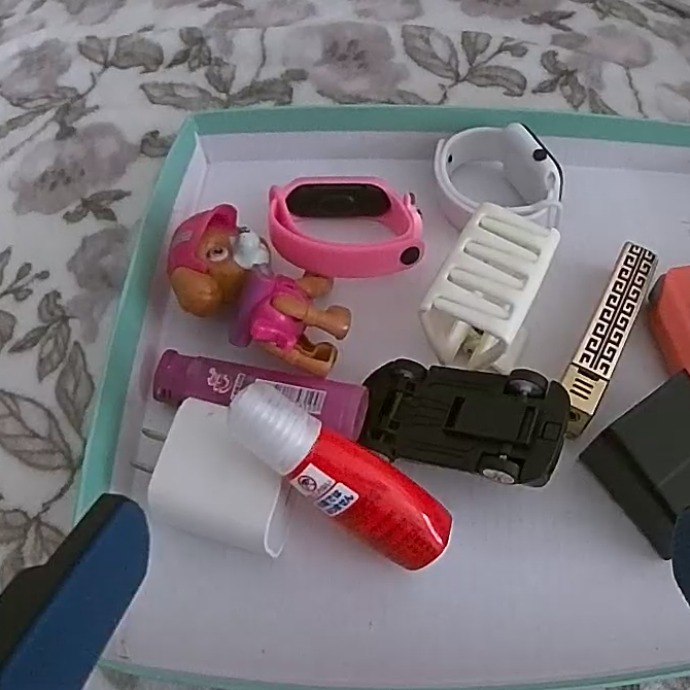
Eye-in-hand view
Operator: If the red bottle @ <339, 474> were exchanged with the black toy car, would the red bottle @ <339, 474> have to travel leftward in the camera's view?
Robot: No
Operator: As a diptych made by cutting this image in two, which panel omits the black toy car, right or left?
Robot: Left
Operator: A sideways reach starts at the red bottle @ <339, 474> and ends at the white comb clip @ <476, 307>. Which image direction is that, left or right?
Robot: Right
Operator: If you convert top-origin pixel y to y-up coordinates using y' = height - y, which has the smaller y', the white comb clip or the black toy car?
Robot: The black toy car
